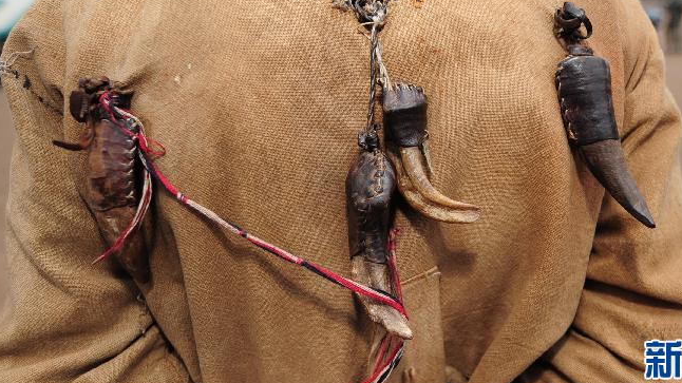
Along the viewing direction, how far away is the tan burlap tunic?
Close to 46.7 centimeters.

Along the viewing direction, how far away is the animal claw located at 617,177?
Close to 47.2 centimeters.

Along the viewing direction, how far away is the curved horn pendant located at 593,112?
Close to 46.3 centimeters.

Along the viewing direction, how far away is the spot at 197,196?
Close to 47.5 centimeters.

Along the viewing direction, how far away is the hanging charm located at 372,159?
Close to 45.1 centimeters.

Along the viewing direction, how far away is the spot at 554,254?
Close to 49.9 centimeters.

